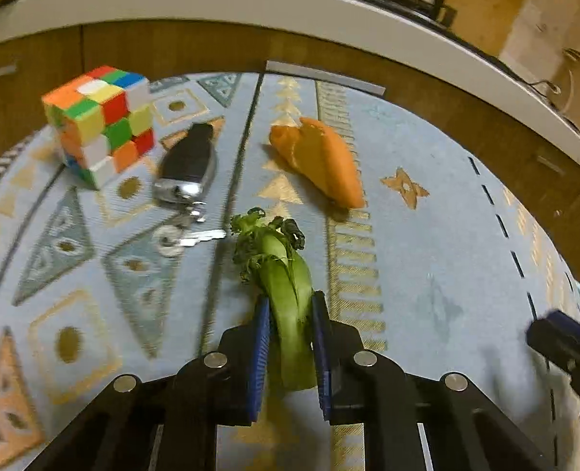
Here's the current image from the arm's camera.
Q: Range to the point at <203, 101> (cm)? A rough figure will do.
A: 24 cm
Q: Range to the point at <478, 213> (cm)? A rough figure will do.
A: 22 cm
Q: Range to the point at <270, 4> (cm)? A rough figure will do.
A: 23 cm
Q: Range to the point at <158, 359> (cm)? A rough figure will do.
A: 11 cm
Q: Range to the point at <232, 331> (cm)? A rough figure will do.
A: 9 cm
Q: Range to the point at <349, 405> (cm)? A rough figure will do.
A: 7 cm
